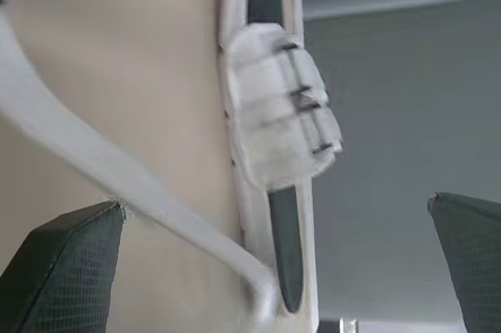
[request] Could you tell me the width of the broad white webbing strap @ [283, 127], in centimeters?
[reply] about 6.7 centimeters
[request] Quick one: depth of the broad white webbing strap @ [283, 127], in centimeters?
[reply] about 28.8 centimeters
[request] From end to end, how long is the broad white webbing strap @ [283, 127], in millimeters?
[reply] about 104 millimeters
